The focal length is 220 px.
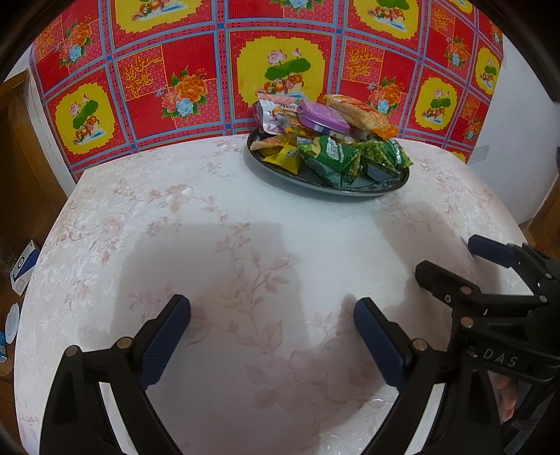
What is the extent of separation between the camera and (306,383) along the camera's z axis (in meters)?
0.088

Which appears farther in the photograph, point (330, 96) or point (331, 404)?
point (330, 96)

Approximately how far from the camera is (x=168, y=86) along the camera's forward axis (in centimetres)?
19.8

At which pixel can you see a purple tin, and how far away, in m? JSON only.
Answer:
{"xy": [324, 116], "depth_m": 0.161}

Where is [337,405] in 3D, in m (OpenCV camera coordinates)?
(0.033, 0.083, 0.079)

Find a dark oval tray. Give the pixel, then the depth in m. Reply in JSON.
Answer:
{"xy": [350, 191], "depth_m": 0.153}

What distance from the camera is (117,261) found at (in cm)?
13.1

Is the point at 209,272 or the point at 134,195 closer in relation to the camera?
the point at 209,272

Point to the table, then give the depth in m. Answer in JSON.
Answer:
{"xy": [210, 228], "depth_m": 0.152}

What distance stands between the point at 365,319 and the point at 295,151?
0.479 ft

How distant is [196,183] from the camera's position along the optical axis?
18.7 centimetres

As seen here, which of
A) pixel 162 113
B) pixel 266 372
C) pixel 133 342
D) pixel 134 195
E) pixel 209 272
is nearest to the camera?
pixel 133 342

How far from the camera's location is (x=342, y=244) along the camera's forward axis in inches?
5.64

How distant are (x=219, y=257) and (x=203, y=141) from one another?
0.183m

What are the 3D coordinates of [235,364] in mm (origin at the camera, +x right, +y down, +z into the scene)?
(-18, 64, 94)

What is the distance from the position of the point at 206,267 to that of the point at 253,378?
0.238 feet

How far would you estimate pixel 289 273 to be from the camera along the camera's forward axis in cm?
12.9

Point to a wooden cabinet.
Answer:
(21, 158)

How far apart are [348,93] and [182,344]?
0.341m

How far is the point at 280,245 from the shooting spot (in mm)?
142

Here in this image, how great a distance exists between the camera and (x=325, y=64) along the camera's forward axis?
8.09 inches
